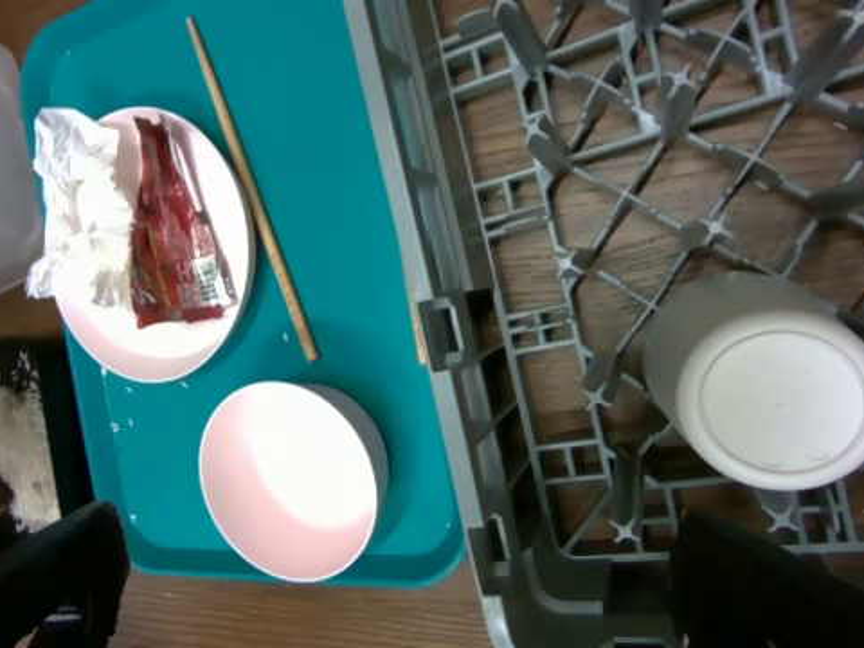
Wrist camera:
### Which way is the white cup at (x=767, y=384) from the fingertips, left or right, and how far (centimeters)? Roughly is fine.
Right: 11 centimeters

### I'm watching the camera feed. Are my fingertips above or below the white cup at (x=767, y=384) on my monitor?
Below

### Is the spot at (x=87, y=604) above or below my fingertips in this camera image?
Below

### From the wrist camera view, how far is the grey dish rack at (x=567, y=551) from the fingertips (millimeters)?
245 millimeters

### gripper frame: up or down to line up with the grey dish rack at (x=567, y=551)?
Down

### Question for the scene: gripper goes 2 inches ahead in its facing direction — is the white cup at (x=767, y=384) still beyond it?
Yes

